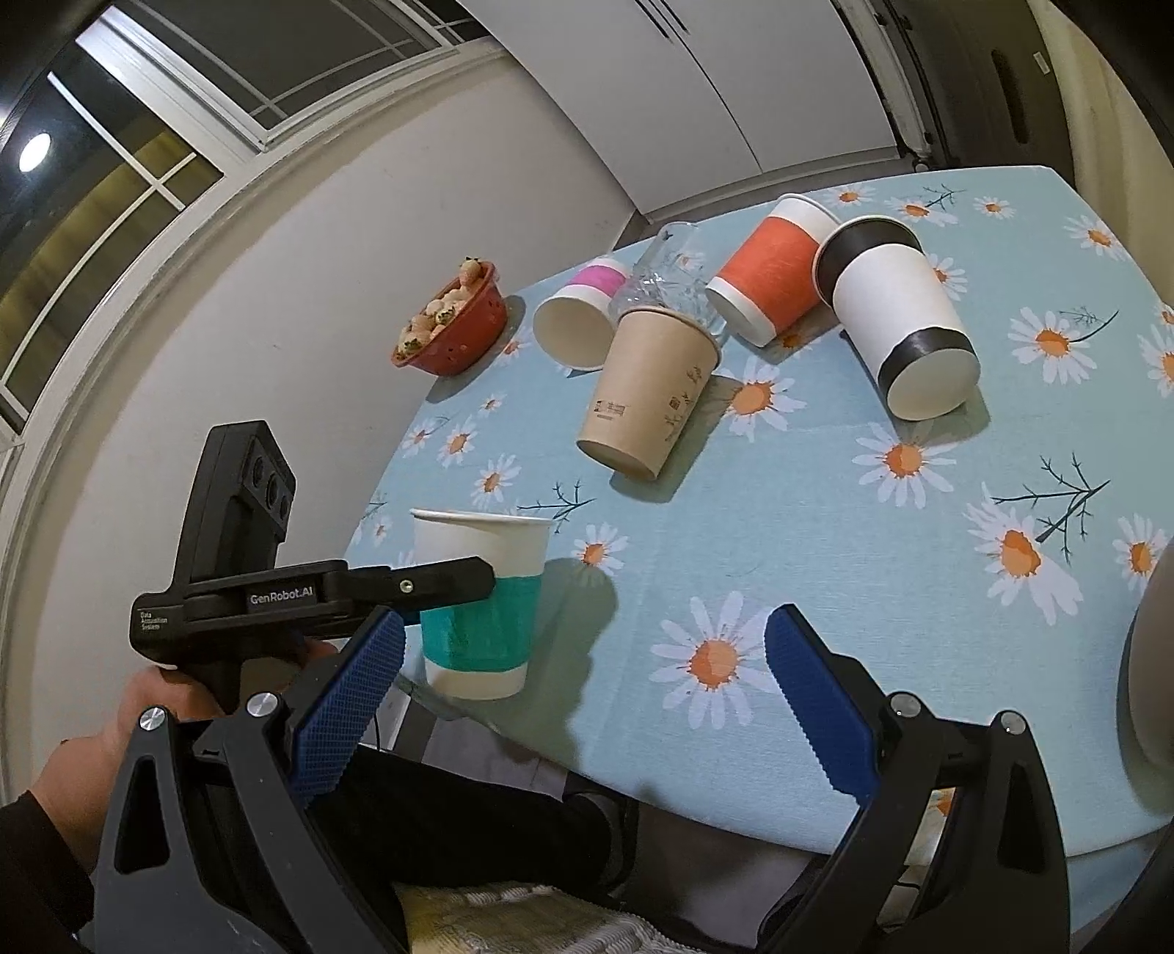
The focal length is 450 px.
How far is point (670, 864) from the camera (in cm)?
44.3
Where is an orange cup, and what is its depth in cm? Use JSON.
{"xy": [764, 289], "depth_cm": 23.2}
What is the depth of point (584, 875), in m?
0.414
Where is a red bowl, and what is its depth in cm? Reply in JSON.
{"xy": [478, 323], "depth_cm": 50.9}
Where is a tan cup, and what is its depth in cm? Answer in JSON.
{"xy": [662, 359], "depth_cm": 24.0}
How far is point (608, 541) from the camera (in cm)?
26.6
